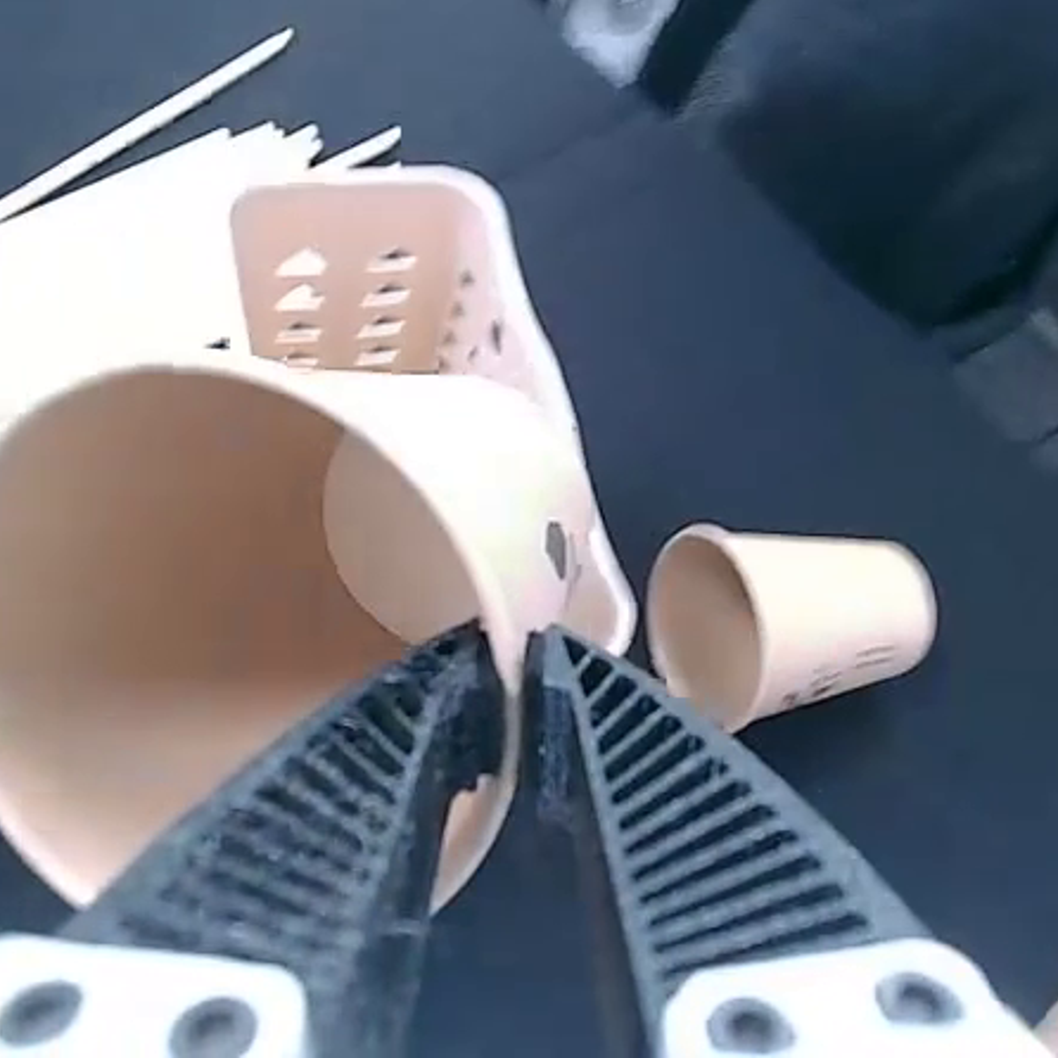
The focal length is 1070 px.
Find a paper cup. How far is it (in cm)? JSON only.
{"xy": [767, 625], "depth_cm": 34.9}
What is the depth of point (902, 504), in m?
0.47
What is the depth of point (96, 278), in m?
0.42
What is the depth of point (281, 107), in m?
0.48
